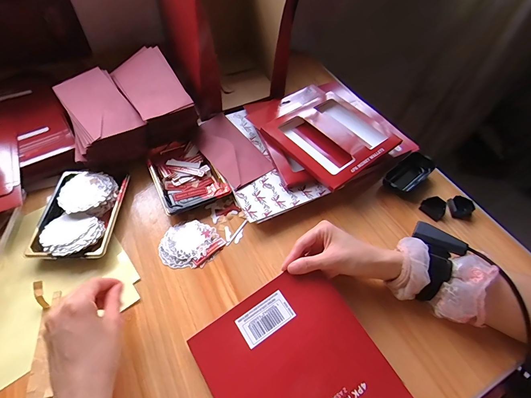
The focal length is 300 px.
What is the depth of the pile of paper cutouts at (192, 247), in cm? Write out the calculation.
Edges: (159, 244), (225, 244)
Actual size ≈ 10.6 cm
Apparent size = 225 − 159 = 66 px
Depth = focal length × actual size ÷ apparent size = 300 × 10.6 ÷ 66 = 48.2 cm
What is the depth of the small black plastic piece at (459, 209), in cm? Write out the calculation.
Edges: (448, 207), (475, 207)
Actual size ≈ 4.7 cm
Apparent size = 475 − 448 = 27 px
Depth = focal length × actual size ÷ apparent size = 300 × 4.7 ÷ 27 = 52.2 cm
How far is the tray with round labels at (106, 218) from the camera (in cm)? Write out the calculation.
Edges: (25, 256), (129, 175)
Actual size ≈ 21.1 cm
Apparent size = √((129 − 25)² + (256 − 175)²) = 132 px
Depth = focal length × actual size ÷ apparent size = 300 × 21.1 ÷ 132 = 48.0 cm
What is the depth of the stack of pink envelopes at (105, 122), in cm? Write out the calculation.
Edges: (88, 70), (118, 162)
Actual size ≈ 18.0 cm
Apparent size = √((118 − 88)² + (162 − 70)²) = 97 px
Depth = focal length × actual size ÷ apparent size = 300 × 18.0 ÷ 97 = 55.7 cm
